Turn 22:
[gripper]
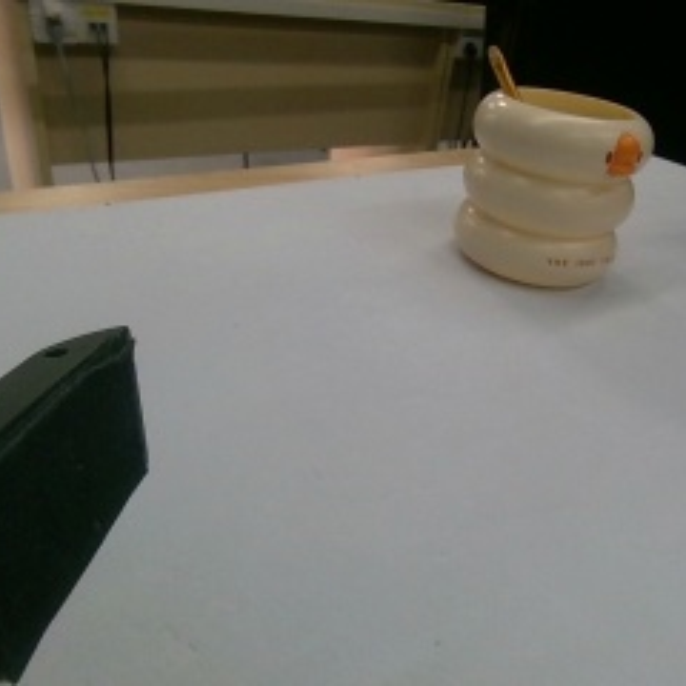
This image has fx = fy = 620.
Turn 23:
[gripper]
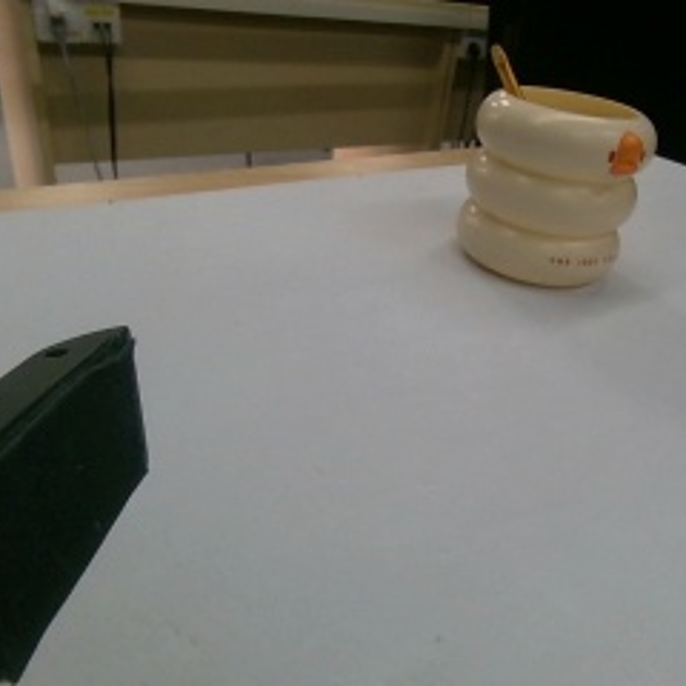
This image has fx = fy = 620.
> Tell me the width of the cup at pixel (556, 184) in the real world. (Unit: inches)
approx. 3.8 in
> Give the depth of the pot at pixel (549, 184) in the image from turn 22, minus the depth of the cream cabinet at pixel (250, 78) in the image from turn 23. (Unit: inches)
-49.1 in
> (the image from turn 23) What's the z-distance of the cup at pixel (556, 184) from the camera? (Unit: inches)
approx. 13.3 in
